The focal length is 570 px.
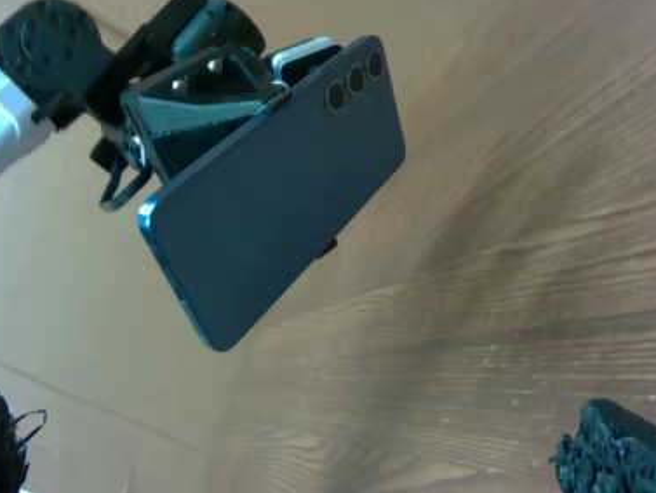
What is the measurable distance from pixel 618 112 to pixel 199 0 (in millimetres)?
291

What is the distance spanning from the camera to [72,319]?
930mm

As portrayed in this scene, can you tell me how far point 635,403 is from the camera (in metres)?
0.27

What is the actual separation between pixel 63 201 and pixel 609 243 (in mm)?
893

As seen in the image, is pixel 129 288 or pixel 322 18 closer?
pixel 322 18

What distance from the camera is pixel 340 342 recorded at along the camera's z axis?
652 millimetres

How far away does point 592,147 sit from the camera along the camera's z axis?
0.39 meters

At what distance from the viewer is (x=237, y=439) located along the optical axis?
0.87 metres

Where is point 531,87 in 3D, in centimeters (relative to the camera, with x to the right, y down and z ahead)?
(18.0, -14.1, 50.1)

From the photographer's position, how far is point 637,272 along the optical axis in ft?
1.00

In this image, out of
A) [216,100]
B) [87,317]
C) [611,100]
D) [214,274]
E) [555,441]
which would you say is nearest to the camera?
[214,274]

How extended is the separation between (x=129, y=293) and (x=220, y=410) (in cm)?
26.0

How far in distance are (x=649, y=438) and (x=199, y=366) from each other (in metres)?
0.98

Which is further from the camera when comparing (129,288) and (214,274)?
(129,288)

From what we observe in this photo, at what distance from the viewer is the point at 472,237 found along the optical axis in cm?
47.9

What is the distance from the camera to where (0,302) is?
890 mm

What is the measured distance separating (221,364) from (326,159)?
2.716ft

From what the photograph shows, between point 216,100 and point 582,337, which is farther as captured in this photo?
point 582,337

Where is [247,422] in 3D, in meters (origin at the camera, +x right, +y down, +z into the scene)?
(-0.121, 0.263, 0.856)

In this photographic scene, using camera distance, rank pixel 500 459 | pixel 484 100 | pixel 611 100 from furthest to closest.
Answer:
pixel 484 100 → pixel 611 100 → pixel 500 459

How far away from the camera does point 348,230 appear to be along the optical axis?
816mm

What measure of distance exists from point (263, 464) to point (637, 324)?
53.1 centimetres

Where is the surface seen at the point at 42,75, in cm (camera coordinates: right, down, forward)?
(-17.7, -10.5, 33.6)
